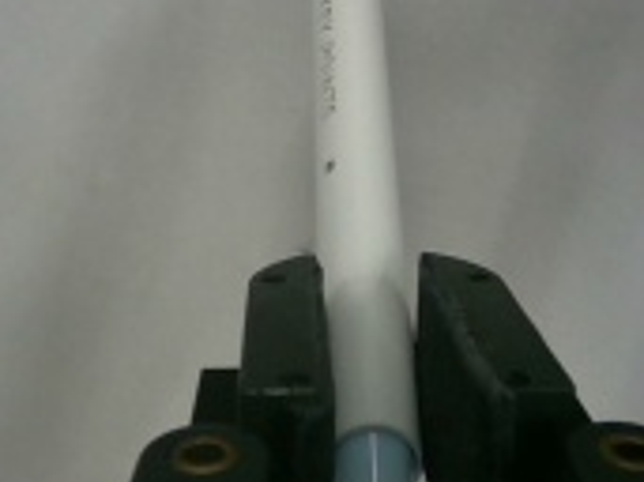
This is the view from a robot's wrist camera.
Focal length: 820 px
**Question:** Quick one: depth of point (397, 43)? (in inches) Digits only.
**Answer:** 9.7

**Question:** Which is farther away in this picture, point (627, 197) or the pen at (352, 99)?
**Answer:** point (627, 197)

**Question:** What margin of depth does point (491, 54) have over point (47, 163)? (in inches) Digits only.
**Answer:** 2.1

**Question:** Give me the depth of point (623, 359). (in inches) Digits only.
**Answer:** 8.2

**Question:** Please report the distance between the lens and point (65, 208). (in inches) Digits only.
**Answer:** 7.6

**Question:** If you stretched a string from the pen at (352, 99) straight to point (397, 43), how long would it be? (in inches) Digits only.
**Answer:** 5.5

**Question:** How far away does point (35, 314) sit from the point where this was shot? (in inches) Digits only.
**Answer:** 7.0

